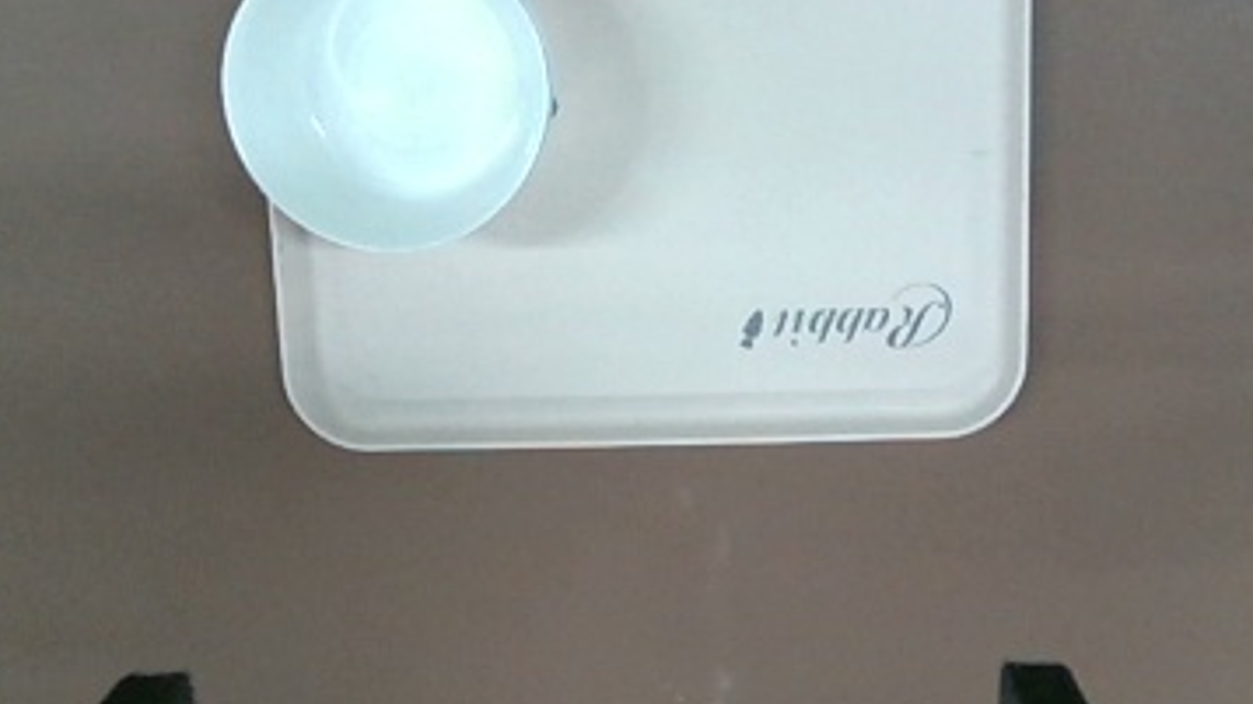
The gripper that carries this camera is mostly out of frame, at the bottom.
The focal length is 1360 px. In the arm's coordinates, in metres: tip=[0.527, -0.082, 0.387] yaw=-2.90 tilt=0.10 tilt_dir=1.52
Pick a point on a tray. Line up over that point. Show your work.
Tray: at (747, 201)
Spot straight below the gripper: (692, 156)
Offset right in the picture: about 0.022 m
Offset up in the picture: about -0.019 m
Picture right, in the arm's axes = (cos(yaw), sin(yaw)) = (cos(-2.90), sin(-2.90)) = (-0.971, -0.239)
Picture up, in the arm's axes = (-sin(yaw), cos(yaw)) = (0.239, -0.971)
Move = offset right * picture right + offset up * picture up = 0.022 * (-0.971, -0.239) + (-0.019) * (0.239, -0.971) = (-0.026, 0.013) m
Target = tip + move = (0.527, -0.082) + (-0.026, 0.013) = (0.501, -0.069) m
Distance to move = sqrt((-0.026)^2 + 0.013^2) = 0.029 m
Already lined up (within 0.02 m)? 0.029 >= 0.02, so no
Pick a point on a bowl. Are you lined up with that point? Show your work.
Bowl: at (383, 78)
Spot straight below the gripper: (692, 156)
Offset right in the picture: about -0.120 m
Offset up in the picture: about 0.036 m
Picture right, in the arm's axes = (cos(yaw), sin(yaw)) = (cos(-2.90), sin(-2.90)) = (-0.971, -0.239)
Picture up, in the arm's axes = (-sin(yaw), cos(yaw)) = (0.239, -0.971)
Move = offset right * picture right + offset up * picture up = -0.120 * (-0.971, -0.239) + 0.036 * (0.239, -0.971) = (0.125, -0.006) m
Target = tip + move = (0.527, -0.082) + (0.125, -0.006) = (0.652, -0.088) m
Distance to move = sqrt(0.125^2 + (-0.006)^2) = 0.125 m
Lined up (within 0.02 m)? 0.125 >= 0.02, so no
